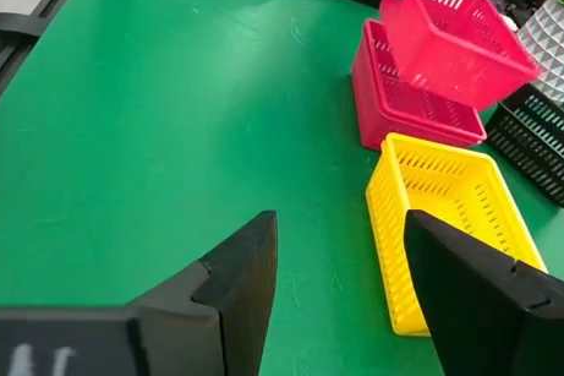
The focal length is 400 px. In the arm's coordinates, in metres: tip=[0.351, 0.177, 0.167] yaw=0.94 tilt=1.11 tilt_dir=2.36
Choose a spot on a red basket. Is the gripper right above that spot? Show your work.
Red basket: pixel (421, 120)
Spot straight below the gripper: (238, 372)
Gap right in the image: about 0.132 m
Gap up in the image: about 0.199 m
Image right, in the arm's axes = (cos(yaw), sin(yaw)) = (cos(0.94), sin(0.94)) = (0.590, 0.808)
Image up, in the arm's axes = (-sin(yaw), cos(yaw)) = (-0.808, 0.590)
Move = gap right * image right + gap up * image up = 0.132 * (0.590, 0.808) + 0.199 * (-0.808, 0.590) = (-0.083, 0.224) m
Target = tip + move = (0.351, 0.177) + (-0.083, 0.224) = (0.268, 0.401) m
Length of the move = sqrt((-0.083)^2 + 0.224^2) = 0.239 m
Lined up (within 0.02 m)? 0.239 >= 0.02, so no
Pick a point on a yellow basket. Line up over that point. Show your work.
Yellow basket: pixel (438, 179)
Spot straight below the gripper: (238, 372)
Gap right in the image: about 0.158 m
Gap up in the image: about 0.162 m
Image right, in the arm's axes = (cos(yaw), sin(yaw)) = (cos(0.94), sin(0.94)) = (0.590, 0.808)
Image up, in the arm's axes = (-sin(yaw), cos(yaw)) = (-0.808, 0.590)
Move = gap right * image right + gap up * image up = 0.158 * (0.590, 0.808) + 0.162 * (-0.808, 0.590) = (-0.038, 0.223) m
Target = tip + move = (0.351, 0.177) + (-0.038, 0.223) = (0.313, 0.400) m
Length of the move = sqrt((-0.038)^2 + 0.223^2) = 0.226 m
Lined up before moving (within 0.02 m)? 0.226 >= 0.02, so no
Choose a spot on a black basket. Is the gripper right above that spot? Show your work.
Black basket: pixel (527, 135)
Spot straight below the gripper: (238, 372)
Gap right in the image: about 0.290 m
Gap up in the image: about 0.252 m
Image right, in the arm's axes = (cos(yaw), sin(yaw)) = (cos(0.94), sin(0.94)) = (0.590, 0.808)
Image up, in the arm's axes = (-sin(yaw), cos(yaw)) = (-0.808, 0.590)
Move = gap right * image right + gap up * image up = 0.290 * (0.590, 0.808) + 0.252 * (-0.808, 0.590) = (-0.033, 0.383) m
Target = tip + move = (0.351, 0.177) + (-0.033, 0.383) = (0.318, 0.560) m
Length of the move = sqrt((-0.033)^2 + 0.383^2) = 0.384 m
Lined up (within 0.02 m)? 0.384 >= 0.02, so no
